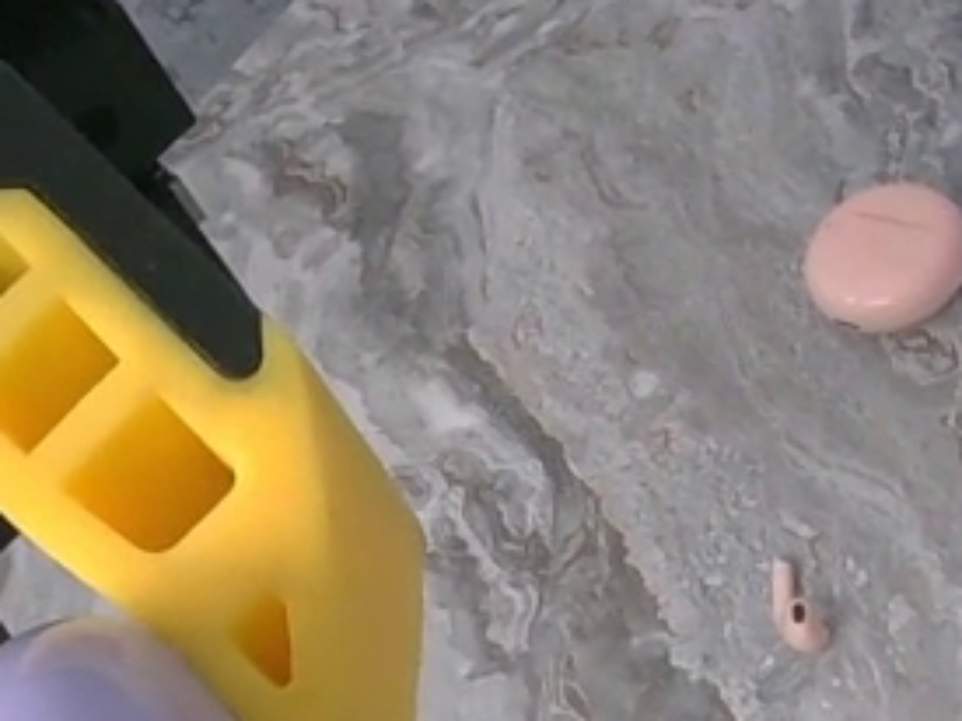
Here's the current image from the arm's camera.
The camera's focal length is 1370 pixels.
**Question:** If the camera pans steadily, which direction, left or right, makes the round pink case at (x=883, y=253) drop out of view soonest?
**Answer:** Left.

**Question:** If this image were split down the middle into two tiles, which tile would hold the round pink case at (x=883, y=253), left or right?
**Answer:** Right.

